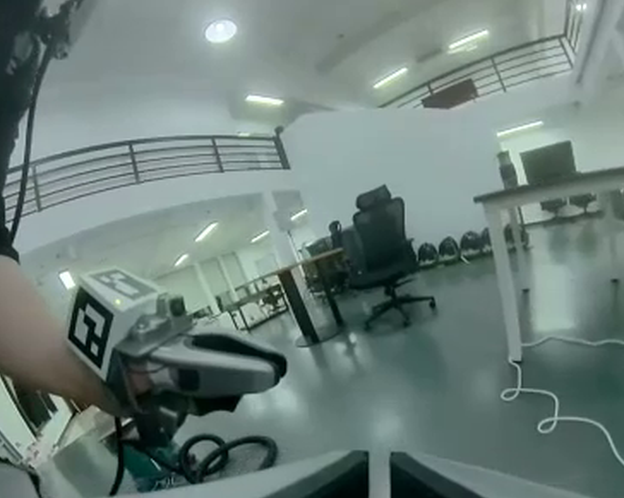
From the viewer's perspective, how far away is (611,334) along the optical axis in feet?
2.23

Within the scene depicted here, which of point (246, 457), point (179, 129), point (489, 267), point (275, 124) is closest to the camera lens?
point (246, 457)

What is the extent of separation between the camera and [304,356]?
216.3 centimetres

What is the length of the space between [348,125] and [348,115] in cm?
22.9

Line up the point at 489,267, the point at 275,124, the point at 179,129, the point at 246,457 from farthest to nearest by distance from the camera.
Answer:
the point at 275,124 > the point at 179,129 > the point at 489,267 > the point at 246,457

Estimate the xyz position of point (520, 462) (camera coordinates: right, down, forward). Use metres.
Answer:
(0.582, 0.600, 0.410)

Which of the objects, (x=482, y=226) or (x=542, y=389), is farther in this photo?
(x=482, y=226)

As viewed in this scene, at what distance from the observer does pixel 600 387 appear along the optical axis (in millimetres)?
468

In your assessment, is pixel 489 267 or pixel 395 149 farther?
pixel 395 149

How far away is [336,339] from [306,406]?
102.9cm

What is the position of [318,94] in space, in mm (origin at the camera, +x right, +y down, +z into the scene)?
(3, -3541, 5904)

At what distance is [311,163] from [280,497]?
589.5 cm

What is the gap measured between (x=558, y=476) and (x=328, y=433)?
3.068 feet

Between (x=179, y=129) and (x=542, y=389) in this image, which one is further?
(x=179, y=129)

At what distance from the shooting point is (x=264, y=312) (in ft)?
17.20

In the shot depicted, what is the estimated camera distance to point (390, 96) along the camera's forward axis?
5.70 meters

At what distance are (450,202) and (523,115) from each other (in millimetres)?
2615

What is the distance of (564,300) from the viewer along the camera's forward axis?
47.90 inches

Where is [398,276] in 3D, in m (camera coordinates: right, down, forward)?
(0.701, 0.208, 2.033)

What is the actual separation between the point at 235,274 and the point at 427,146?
15.556 ft

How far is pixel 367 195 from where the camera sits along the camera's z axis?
2587 millimetres

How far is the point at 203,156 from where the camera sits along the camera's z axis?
5077 mm

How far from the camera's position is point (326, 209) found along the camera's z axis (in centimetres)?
545.3
